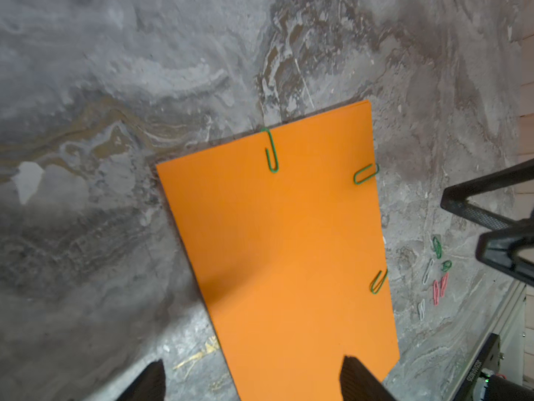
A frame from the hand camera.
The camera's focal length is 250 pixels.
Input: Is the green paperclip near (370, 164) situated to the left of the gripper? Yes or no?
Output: No
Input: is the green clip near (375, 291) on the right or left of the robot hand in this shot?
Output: Right
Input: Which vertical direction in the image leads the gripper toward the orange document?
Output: Up
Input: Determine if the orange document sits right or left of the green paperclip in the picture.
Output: Left
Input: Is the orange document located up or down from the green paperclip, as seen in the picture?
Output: Down
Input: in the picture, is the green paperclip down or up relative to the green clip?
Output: Up
